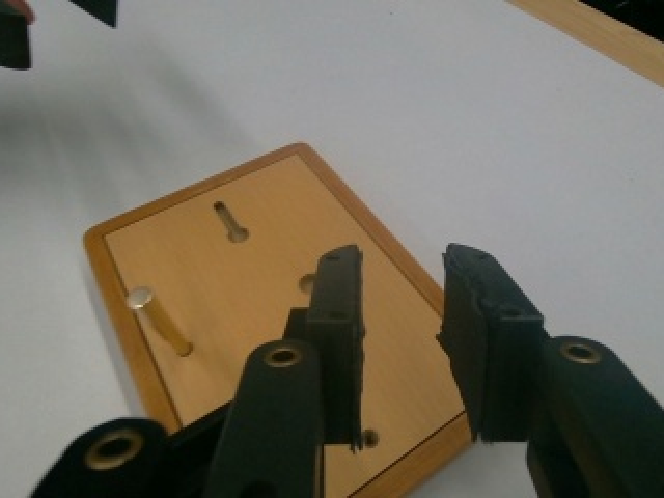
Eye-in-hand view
Query: Is the surface at <526, 214> in front of the short brass peg located at <158, 316>, as seen from the camera? True or false?
Result: False.
Query: What depth would a depth sensor at the camera report for the surface at <571, 235>?
Result: 228 millimetres.
Query: How far apart, point to point, are the surface at <432, 79> and the short brass peg located at <158, 316>?
Result: 251 millimetres.
Query: How far away does the surface at <84, 125> sit from the point where this was shot?
Result: 301 millimetres.
Query: Estimate the distance from the camera to the surface at <640, 173>.
Result: 252 millimetres.
